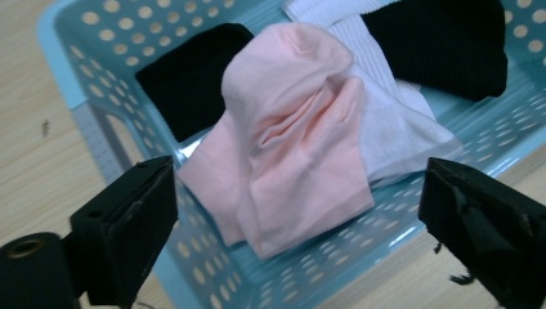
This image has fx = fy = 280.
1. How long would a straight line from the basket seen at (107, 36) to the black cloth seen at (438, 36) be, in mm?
235 millimeters
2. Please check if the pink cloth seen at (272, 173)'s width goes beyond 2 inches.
yes
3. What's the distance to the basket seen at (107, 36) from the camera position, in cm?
19.0 centimeters
